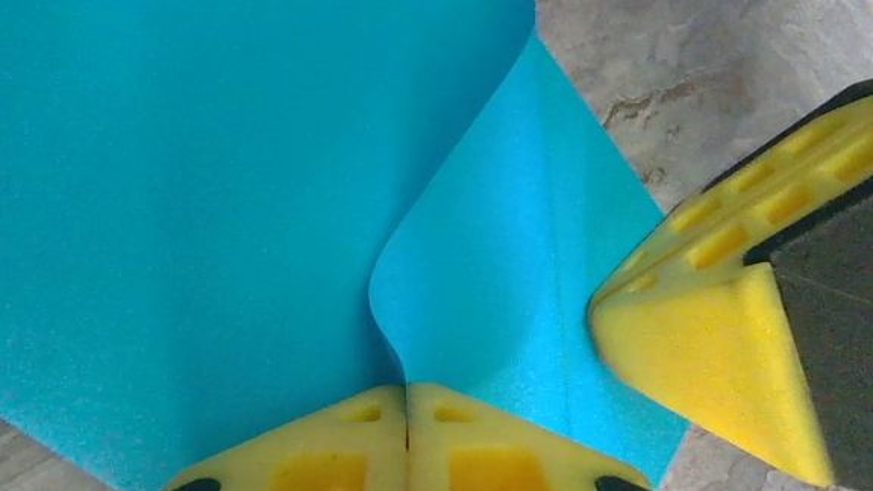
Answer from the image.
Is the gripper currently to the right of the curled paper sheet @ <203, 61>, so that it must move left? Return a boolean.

True

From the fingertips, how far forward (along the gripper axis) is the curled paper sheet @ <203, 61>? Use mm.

The curled paper sheet @ <203, 61>: 13mm.

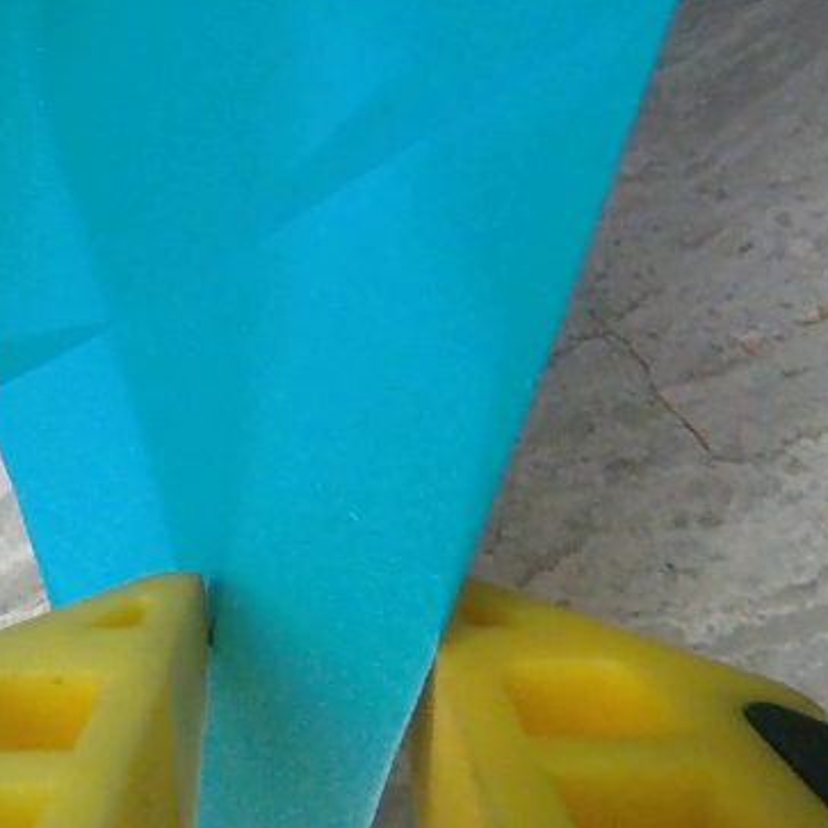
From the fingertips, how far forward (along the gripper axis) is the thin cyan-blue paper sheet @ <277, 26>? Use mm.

The thin cyan-blue paper sheet: 37mm.

